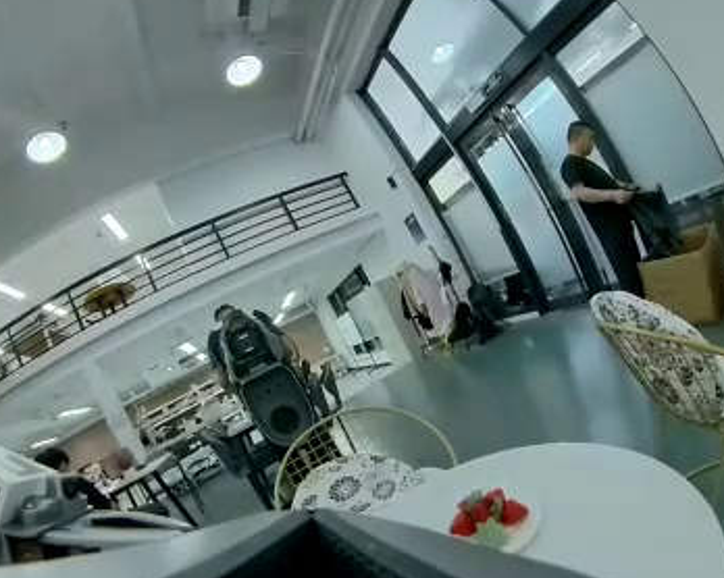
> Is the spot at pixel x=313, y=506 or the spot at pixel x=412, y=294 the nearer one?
the spot at pixel x=313, y=506
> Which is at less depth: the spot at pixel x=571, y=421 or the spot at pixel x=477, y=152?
the spot at pixel x=571, y=421
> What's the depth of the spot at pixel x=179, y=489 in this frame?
approx. 2.79 m
